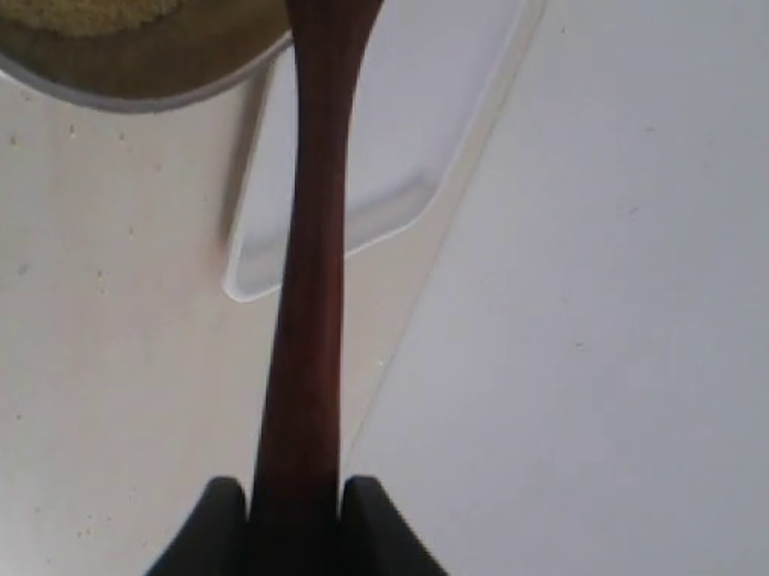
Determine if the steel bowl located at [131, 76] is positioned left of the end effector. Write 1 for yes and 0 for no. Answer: 1
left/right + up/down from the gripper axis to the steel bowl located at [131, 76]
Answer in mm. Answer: Move 35 mm left and 67 mm up.
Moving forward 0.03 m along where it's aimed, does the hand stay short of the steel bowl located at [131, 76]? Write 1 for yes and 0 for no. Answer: 1
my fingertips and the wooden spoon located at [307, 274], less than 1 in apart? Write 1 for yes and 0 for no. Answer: 0
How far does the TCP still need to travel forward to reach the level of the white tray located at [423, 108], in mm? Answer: About 324 mm along the axis.
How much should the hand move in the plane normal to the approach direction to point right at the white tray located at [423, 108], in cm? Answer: Move the gripper 7 cm right and 4 cm up.
